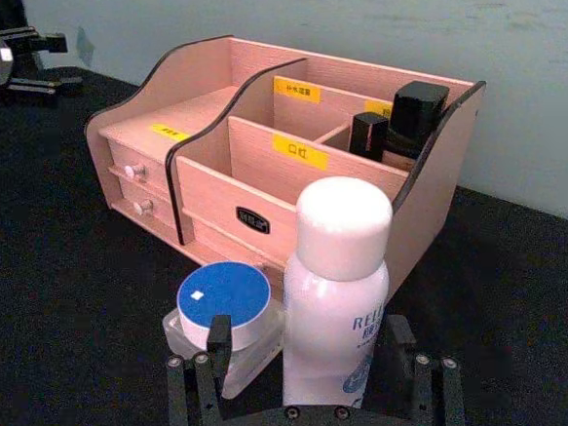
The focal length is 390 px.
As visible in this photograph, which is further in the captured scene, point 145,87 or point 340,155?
point 145,87

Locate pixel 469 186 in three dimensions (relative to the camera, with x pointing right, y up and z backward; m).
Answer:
(0.214, 0.030, -0.437)

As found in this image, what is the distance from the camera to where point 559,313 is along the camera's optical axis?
27.8 cm

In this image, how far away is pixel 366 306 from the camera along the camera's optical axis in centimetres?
14.7

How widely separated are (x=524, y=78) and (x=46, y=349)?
0.45 meters

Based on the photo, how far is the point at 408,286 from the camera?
0.30 meters

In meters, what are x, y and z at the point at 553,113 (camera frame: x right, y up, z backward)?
(0.255, 0.094, -0.353)

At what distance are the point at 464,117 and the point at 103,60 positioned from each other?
2.405 ft

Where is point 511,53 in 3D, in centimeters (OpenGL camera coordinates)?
(21.4, 15.0, -35.1)

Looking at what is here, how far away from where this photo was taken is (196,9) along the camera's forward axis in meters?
0.56

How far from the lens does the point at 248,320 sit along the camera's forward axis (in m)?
0.21

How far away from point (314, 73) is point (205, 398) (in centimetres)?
32.4

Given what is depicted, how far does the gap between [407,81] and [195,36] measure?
0.39 metres

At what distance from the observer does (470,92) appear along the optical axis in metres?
0.27

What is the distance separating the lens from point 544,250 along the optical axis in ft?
1.10

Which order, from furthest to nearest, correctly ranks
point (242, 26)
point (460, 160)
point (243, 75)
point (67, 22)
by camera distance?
point (67, 22) → point (242, 26) → point (243, 75) → point (460, 160)

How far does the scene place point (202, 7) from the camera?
546mm

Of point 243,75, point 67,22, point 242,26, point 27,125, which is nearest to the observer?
point 243,75

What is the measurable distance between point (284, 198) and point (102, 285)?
6.27 inches

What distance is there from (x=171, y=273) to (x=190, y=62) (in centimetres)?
22.2

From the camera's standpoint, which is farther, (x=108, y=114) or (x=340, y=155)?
(x=108, y=114)

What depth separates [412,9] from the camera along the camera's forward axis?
38.4 cm

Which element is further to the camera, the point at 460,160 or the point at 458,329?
the point at 460,160
